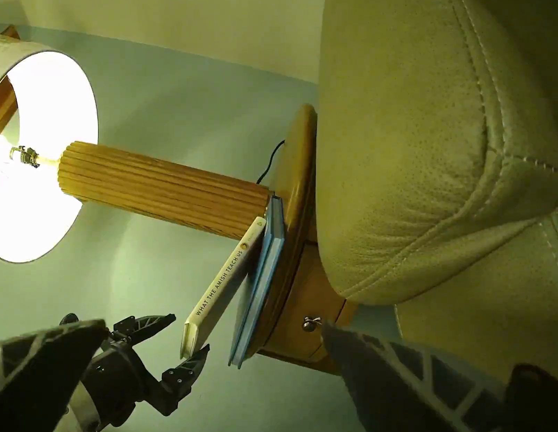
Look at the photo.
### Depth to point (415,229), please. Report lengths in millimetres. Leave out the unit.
166

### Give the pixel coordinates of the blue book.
(264,282)

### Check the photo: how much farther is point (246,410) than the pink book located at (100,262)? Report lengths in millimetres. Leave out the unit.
not in the image

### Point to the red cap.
not visible

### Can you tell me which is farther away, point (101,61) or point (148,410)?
point (101,61)

